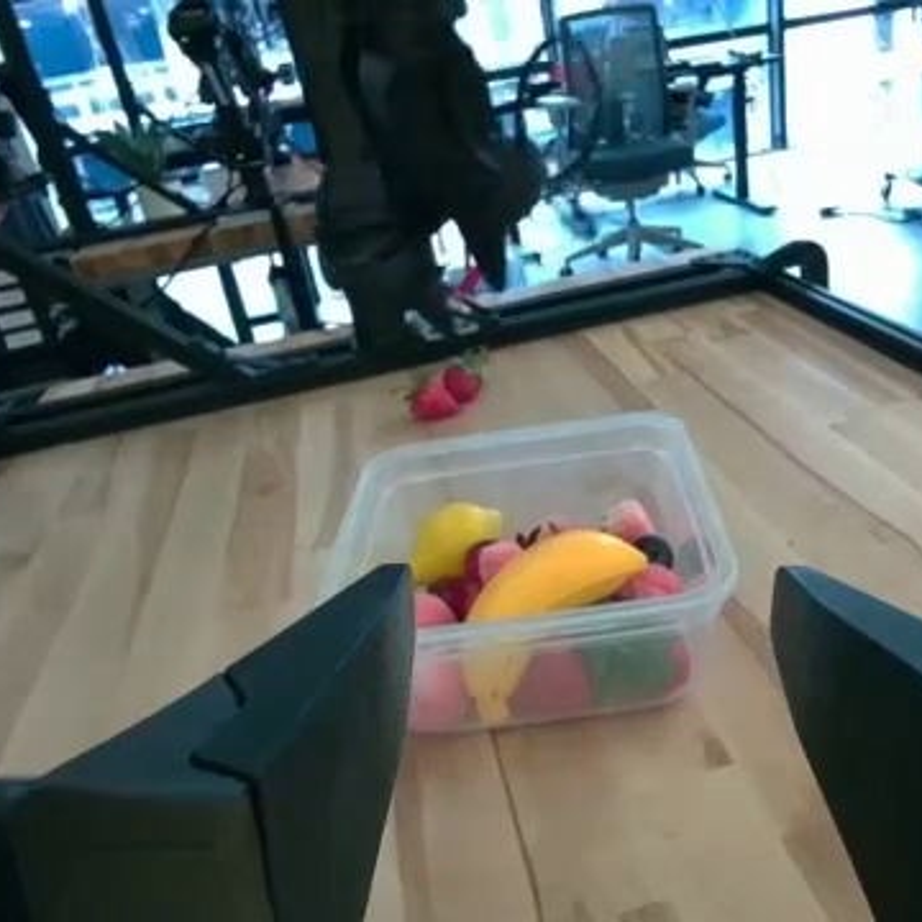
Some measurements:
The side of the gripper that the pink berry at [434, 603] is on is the left.
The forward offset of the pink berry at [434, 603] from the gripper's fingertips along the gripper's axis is 0.235 m.
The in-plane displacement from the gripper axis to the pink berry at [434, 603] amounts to 0.058 m left and 0.136 m down.
